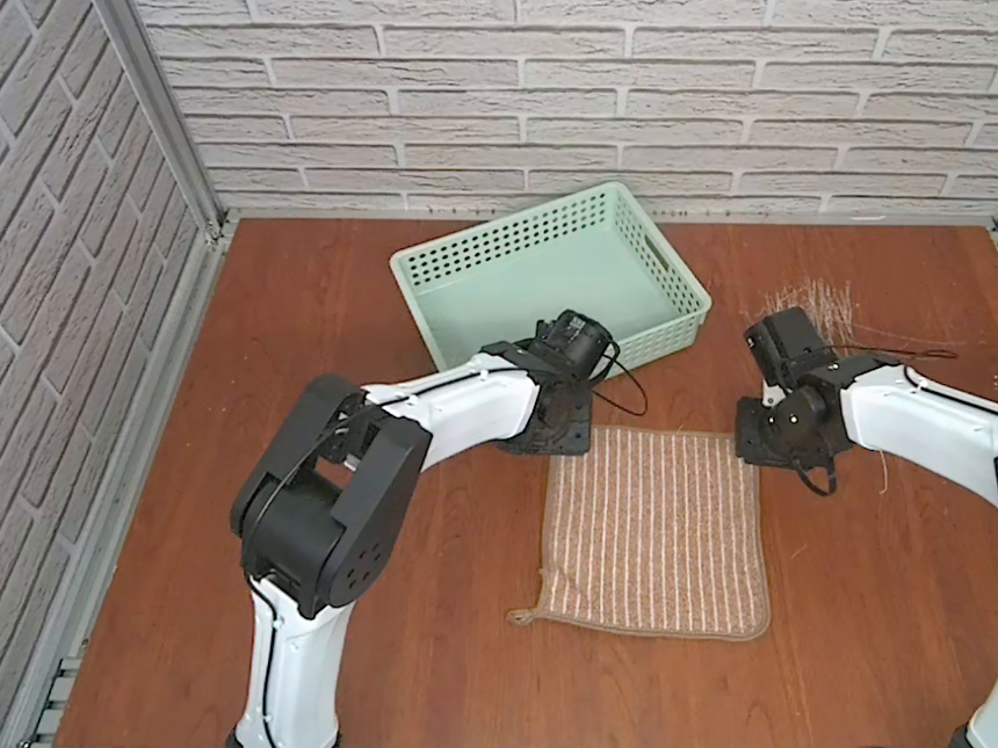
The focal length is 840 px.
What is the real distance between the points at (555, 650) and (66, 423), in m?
0.59
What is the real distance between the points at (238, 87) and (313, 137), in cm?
11.6
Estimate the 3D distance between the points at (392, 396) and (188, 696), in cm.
47.1
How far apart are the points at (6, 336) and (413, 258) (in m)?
0.45
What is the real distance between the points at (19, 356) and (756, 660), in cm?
79.7
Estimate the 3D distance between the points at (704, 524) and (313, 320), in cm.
57.0
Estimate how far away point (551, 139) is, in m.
1.17
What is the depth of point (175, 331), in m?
1.15
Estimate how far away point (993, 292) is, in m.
1.15
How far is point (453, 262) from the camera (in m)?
1.13
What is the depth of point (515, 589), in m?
0.89
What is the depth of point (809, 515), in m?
0.94
